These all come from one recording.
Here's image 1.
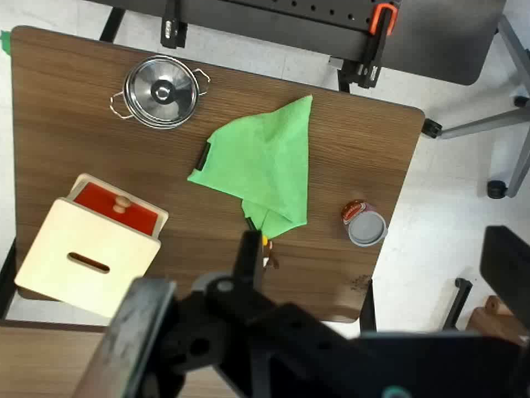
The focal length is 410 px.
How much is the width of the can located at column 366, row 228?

About 67 mm.

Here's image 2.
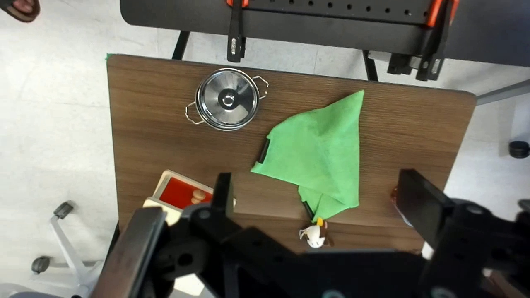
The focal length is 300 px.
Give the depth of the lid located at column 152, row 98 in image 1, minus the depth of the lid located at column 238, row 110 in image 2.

85 mm.

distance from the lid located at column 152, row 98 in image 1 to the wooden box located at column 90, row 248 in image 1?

About 225 mm.

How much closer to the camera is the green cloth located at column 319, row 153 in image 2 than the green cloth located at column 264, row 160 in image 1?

113 mm.

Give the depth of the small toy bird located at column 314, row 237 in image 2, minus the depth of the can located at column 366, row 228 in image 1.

-109 mm.

